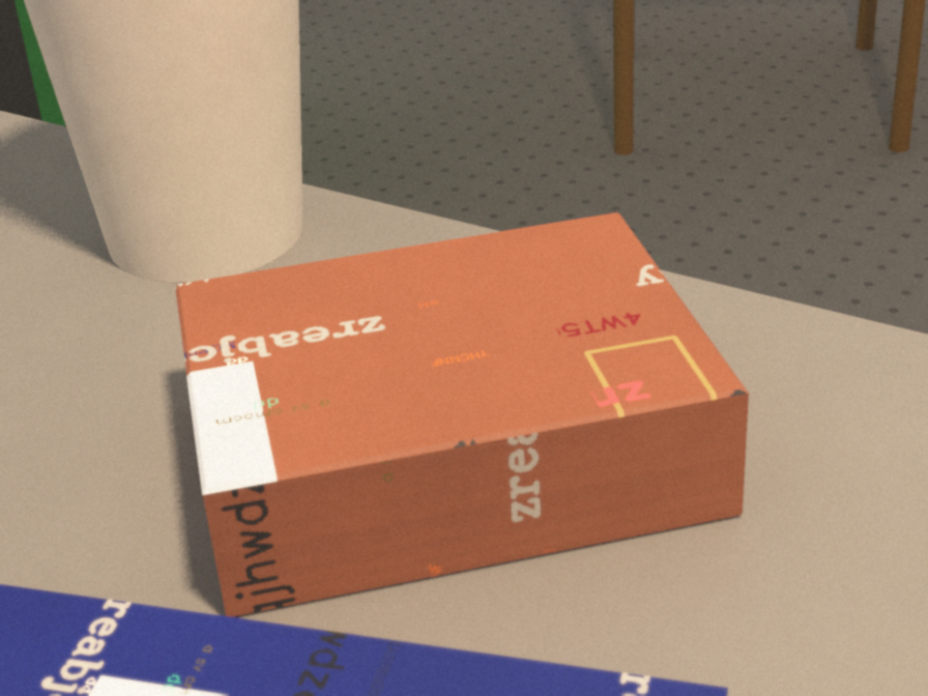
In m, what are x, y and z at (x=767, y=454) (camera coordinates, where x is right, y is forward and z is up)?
(0.058, 0.284, -0.021)

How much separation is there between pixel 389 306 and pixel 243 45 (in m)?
0.08

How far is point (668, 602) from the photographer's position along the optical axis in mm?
250

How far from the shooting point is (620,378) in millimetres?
258

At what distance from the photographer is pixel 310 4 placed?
8.842ft

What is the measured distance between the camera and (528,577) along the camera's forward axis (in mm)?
258

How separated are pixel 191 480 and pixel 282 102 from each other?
10.1 cm

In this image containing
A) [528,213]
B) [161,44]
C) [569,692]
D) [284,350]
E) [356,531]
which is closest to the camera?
[569,692]

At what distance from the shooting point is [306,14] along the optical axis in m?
2.65

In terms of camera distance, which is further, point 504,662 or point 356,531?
point 356,531

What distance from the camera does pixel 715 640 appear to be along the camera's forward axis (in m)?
0.24

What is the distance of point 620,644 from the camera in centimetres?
24.3

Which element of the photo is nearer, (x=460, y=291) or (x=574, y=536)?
(x=574, y=536)

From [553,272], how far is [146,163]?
0.339ft

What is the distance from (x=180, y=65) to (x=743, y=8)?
92.56 inches

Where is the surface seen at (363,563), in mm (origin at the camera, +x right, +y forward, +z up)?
(-17, 253, -37)

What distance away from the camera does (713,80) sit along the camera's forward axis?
2.28 meters

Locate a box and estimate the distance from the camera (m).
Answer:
(451, 410), 0.253 m
